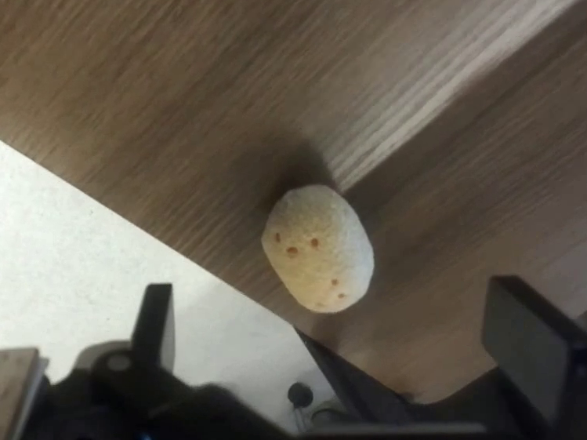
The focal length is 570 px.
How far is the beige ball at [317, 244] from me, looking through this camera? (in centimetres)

It's 21.2 centimetres away.

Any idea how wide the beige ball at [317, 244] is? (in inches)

It measures about 1.5 inches.

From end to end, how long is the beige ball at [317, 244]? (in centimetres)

around 5.3 centimetres

